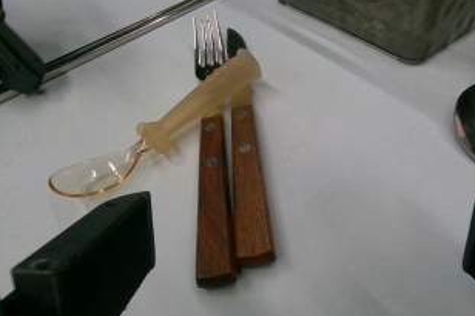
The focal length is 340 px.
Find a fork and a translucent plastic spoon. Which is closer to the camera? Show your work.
Fork: at (216, 267), depth ≈ 13.1 cm
Translucent plastic spoon: at (82, 181), depth ≈ 16.6 cm
Compare the depths: 13.1 < 16.6
Closer: fork
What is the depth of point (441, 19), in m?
0.200
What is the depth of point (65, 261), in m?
0.056
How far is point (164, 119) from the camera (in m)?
0.185
